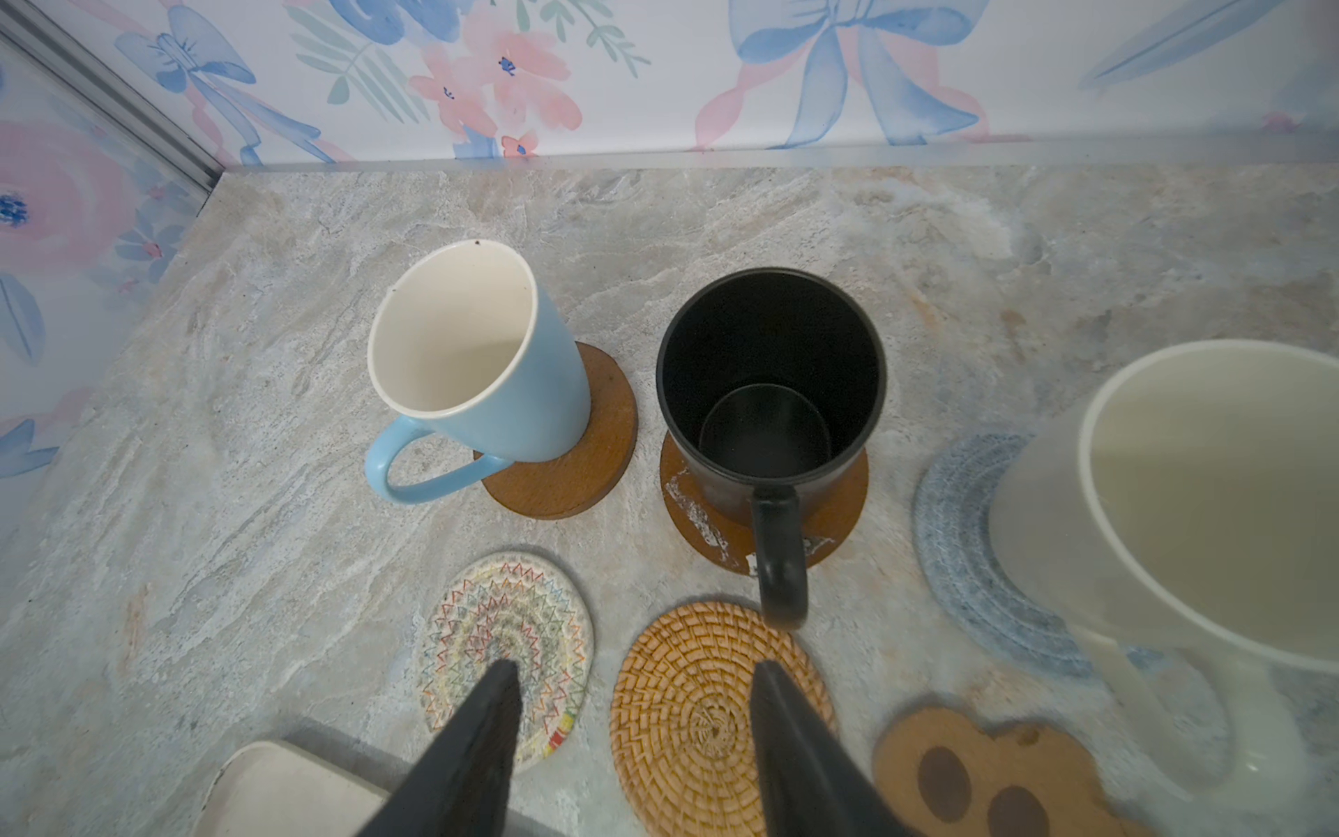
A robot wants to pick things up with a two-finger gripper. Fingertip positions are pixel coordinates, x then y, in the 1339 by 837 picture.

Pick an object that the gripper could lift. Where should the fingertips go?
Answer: [[681, 459], [846, 498]]

